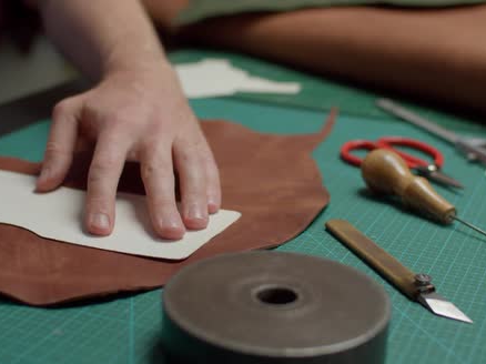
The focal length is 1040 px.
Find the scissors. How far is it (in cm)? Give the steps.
Pixel: (407, 158)
Edge pixels: (344, 143), (463, 185)
Apparent span = sqrt((463 - 344)**2 + (185 - 143)**2) = 126 px
Real span ~ 10.2 cm
Depth = focal length * real span / apparent span = 1040 * 10.2 / 126 = 84.2 cm
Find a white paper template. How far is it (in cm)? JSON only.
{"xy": [69, 216], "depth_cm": 71.3}
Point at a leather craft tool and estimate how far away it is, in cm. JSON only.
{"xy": [412, 190], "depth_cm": 73.9}
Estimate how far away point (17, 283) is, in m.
0.64
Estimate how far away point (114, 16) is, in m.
0.90
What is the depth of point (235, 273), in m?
0.58
